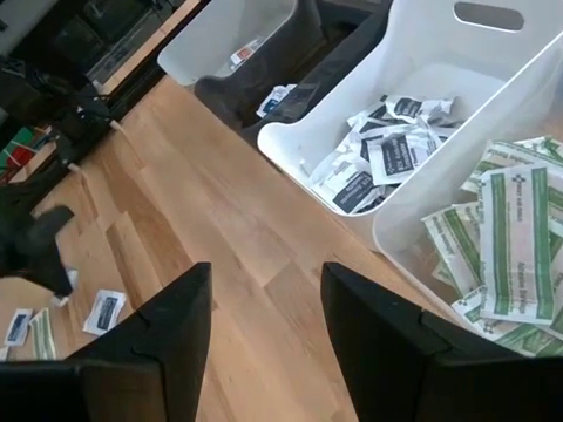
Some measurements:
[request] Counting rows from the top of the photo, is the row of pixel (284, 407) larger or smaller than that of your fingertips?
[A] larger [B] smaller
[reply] [A] larger
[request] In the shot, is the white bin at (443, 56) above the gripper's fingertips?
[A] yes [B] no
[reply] [A] yes
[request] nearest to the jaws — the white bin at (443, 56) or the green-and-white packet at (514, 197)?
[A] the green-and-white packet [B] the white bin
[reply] [A] the green-and-white packet
